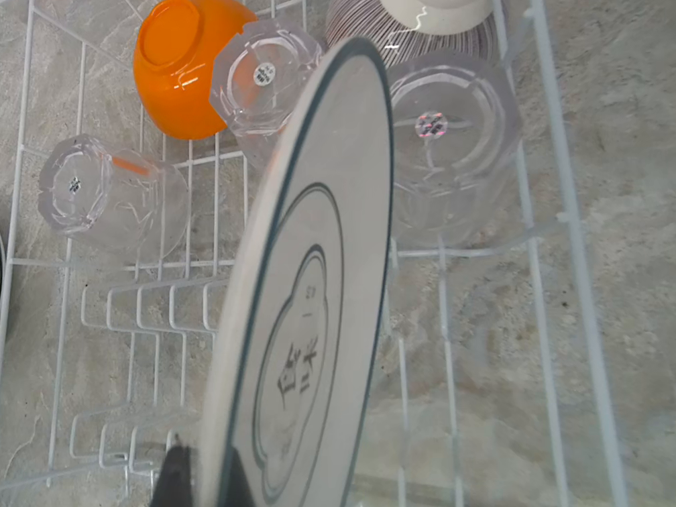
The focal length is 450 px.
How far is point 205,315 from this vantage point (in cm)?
35.3

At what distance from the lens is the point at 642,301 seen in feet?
1.007

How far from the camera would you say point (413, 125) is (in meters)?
0.228

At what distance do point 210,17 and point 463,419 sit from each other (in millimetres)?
300

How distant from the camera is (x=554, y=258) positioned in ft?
1.040

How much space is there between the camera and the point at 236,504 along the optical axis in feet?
0.249

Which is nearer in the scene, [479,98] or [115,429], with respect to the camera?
[479,98]

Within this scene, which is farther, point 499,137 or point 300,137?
point 499,137

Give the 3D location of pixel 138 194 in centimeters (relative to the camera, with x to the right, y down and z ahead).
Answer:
(-13.7, -3.7, 28.7)

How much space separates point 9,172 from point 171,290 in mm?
263

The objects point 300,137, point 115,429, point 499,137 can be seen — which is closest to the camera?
point 300,137

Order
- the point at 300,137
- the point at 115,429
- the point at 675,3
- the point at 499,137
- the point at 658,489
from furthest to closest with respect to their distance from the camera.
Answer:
1. the point at 115,429
2. the point at 675,3
3. the point at 658,489
4. the point at 499,137
5. the point at 300,137

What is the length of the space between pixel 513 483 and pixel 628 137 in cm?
19.7

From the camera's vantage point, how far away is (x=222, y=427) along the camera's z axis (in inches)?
2.70

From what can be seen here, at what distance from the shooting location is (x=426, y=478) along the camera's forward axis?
315 millimetres

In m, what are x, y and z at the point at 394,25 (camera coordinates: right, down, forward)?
(0.030, -0.125, 0.276)

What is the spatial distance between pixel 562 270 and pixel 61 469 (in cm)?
40.9

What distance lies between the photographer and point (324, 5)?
0.369 meters

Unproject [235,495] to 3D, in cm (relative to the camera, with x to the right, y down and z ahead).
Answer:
(-1.8, 3.8, 7.8)

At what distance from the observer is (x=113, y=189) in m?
0.267

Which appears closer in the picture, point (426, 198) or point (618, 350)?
point (426, 198)

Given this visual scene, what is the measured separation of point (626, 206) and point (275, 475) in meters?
0.270

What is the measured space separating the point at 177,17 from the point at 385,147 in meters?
0.236
